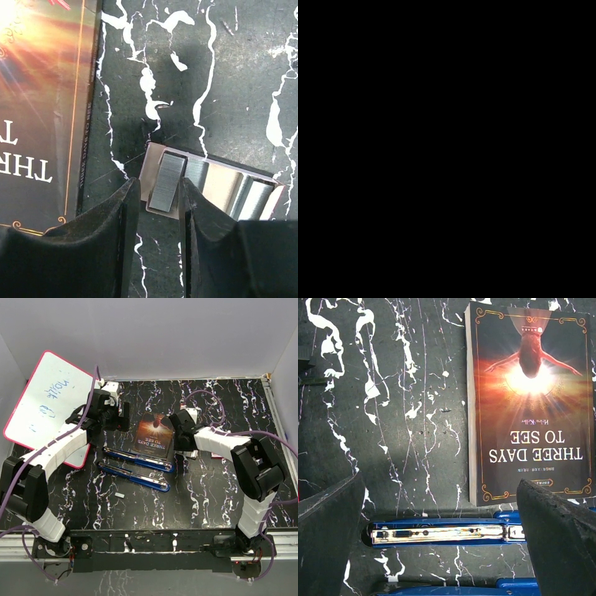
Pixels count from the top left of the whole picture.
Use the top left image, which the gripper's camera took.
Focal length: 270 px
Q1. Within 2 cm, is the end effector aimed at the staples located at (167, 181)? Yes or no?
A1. Yes.

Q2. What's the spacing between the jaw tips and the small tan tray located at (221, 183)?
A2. 4 cm.

